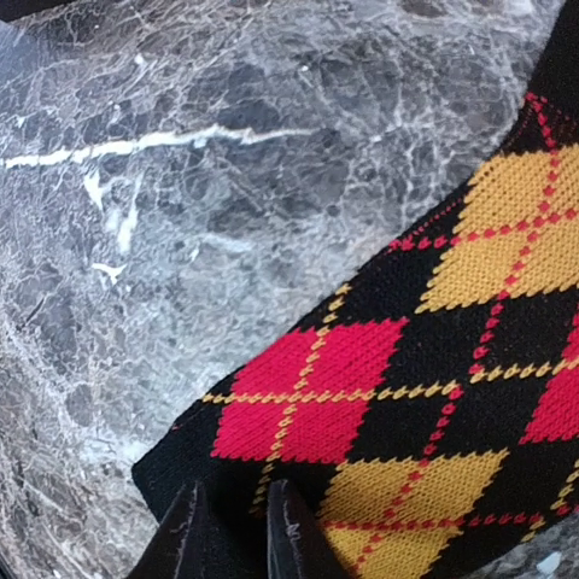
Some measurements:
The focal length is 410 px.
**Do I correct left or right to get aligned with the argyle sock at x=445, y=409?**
Right.

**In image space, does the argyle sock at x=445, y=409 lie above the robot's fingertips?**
Yes.

